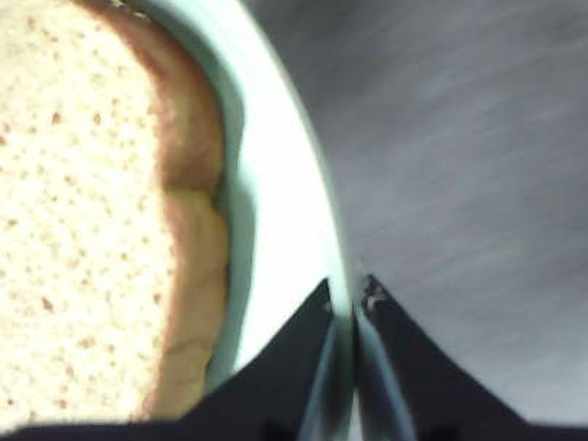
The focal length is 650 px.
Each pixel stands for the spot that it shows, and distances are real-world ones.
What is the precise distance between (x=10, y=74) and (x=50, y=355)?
0.233 feet

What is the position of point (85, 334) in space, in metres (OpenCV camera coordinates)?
(-0.051, 0.027, 0.169)

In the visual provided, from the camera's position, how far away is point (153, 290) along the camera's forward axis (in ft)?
0.517

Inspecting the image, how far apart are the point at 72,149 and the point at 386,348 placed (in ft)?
0.323

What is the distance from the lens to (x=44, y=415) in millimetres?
178

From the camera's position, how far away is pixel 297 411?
84 millimetres

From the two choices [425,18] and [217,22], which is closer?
[217,22]

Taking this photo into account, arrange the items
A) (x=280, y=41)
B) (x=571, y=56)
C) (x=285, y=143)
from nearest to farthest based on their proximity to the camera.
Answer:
1. (x=285, y=143)
2. (x=571, y=56)
3. (x=280, y=41)

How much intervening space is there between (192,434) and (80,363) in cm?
12.1

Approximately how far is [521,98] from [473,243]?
0.192 ft

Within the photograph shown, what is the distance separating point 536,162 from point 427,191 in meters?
0.043

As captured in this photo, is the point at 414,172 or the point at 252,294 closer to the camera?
the point at 252,294

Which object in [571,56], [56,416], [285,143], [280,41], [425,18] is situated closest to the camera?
[285,143]

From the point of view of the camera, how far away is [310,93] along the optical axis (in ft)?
0.925

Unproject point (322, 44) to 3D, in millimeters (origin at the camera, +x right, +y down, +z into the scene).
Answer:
(12, -77, 280)

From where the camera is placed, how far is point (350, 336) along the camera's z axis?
0.116 m

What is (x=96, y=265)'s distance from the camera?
164 millimetres

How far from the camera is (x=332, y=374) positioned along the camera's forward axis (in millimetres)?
109

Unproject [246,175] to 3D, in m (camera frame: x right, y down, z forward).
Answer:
(-0.011, -0.011, 0.155)

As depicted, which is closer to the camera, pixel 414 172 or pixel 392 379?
pixel 392 379

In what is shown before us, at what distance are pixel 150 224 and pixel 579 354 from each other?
162mm

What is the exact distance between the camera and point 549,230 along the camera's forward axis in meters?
0.236

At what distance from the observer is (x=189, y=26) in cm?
15.2
